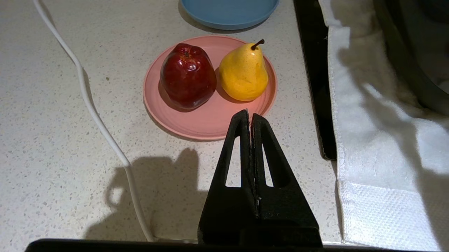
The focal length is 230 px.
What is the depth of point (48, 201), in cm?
26.5
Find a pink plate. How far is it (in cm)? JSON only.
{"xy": [207, 123], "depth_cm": 31.6}
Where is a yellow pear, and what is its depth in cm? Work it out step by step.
Position in the image: (244, 71)
Endpoints: (240, 46), (247, 101)
Span in pixels = sqrt((247 - 240)**2 + (101 - 46)**2) = 55 px
Real span ~ 7.2 cm
Depth = focal length * real span / span in pixels = 230 * 7.2 / 55 = 30.1 cm
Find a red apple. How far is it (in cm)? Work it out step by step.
Position in the image: (187, 75)
Endpoints: (172, 50), (204, 103)
Span in pixels = sqrt((204 - 172)**2 + (103 - 50)**2) = 62 px
Real span ~ 7.4 cm
Depth = focal length * real span / span in pixels = 230 * 7.4 / 62 = 27.5 cm
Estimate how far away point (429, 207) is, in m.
0.266
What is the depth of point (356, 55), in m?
0.383
